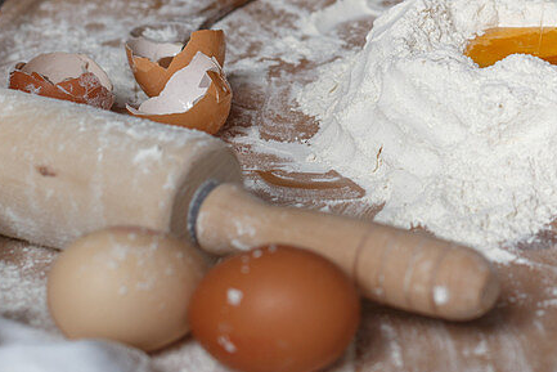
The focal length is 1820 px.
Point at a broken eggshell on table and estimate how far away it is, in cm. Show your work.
Position in the image: (63, 77)
Endpoints: (9, 71), (111, 86)
Size in pixels = √((111 − 9)² + (86 − 71)²) = 103 px
Physical size ≈ 4.4 cm
Distance = focal length × physical size ÷ size in pixels = 1820 × 4.4 ÷ 103 = 77.7 cm
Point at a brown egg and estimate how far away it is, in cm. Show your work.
Position in the image: (275, 313)
Endpoints: (191, 312), (360, 313)
Size in pixels = √((360 − 191)² + (313 − 312)²) = 169 px
Physical size ≈ 5.5 cm
Distance = focal length × physical size ÷ size in pixels = 1820 × 5.5 ÷ 169 = 59.2 cm
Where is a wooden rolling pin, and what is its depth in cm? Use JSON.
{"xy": [156, 189], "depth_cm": 64.3}
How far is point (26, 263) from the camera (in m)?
0.680
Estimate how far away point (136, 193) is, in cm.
64.5
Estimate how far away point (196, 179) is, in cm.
65.2
